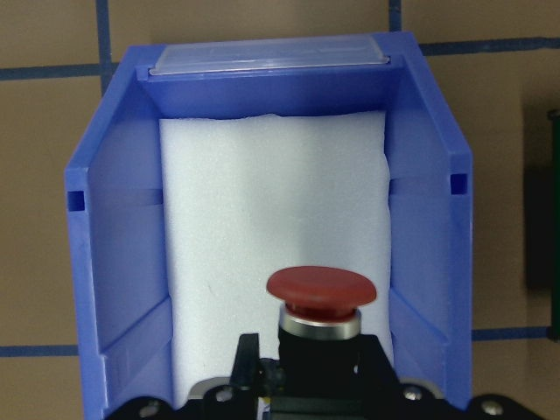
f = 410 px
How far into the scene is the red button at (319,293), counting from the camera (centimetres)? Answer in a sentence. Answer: In camera coordinates, the red button at (319,293) has a depth of 12.6 centimetres.
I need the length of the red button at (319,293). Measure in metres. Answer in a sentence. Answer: In the real world, the longest dimension of the red button at (319,293) is about 0.034 metres.
